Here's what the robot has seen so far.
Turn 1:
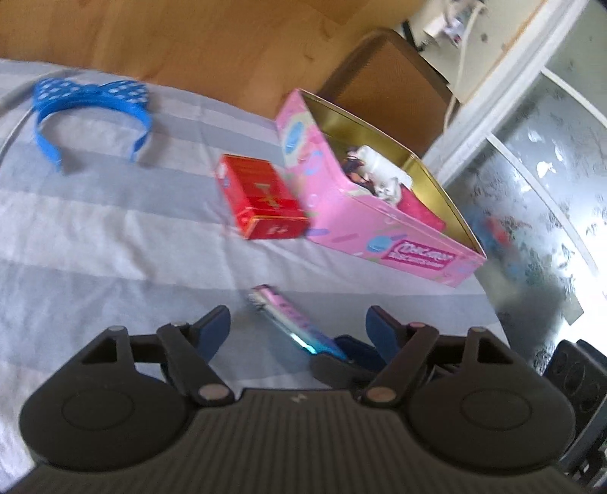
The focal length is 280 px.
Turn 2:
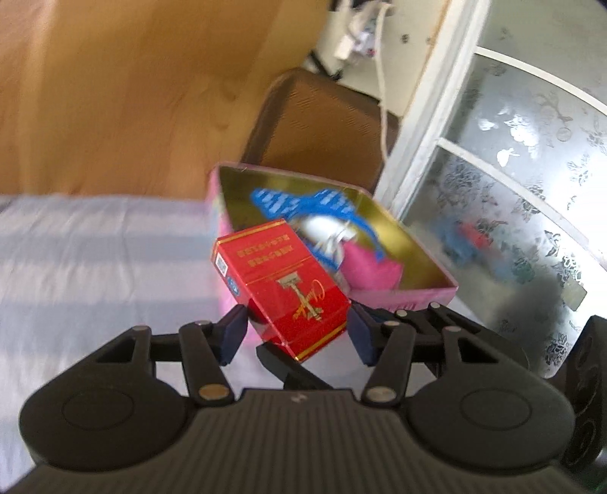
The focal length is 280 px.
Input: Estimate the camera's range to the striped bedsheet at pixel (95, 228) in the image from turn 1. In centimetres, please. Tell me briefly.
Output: Roughly 15.2 cm from the viewpoint.
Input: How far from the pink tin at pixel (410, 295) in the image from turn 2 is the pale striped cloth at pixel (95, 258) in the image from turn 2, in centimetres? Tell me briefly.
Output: The distance is about 35.8 cm.
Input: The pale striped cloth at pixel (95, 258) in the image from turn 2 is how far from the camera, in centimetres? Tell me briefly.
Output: 26.2 cm.
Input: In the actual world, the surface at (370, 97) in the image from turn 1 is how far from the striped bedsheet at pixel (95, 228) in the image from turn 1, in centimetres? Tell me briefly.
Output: The distance is about 50.9 cm.
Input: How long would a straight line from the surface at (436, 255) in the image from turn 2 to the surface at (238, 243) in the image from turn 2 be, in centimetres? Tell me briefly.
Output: I get 61.5 cm.
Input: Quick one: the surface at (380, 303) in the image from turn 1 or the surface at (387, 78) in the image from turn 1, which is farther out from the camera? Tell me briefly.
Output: The surface at (387, 78) in the image from turn 1 is farther.
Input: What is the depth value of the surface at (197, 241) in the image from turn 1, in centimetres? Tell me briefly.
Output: It's roughly 19.6 cm from the lens.
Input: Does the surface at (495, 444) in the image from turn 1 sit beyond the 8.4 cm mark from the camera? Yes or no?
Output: No.
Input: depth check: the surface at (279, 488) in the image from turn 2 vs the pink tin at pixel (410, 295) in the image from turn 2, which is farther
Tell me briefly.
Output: My answer is the pink tin at pixel (410, 295) in the image from turn 2.
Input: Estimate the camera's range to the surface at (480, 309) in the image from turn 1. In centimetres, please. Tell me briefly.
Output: It's roughly 40.0 cm from the lens.
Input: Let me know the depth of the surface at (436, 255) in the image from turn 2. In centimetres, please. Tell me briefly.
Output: Around 64.9 cm.
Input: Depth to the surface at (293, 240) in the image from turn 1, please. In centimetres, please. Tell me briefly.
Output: The surface at (293, 240) in the image from turn 1 sits about 25.5 cm away.
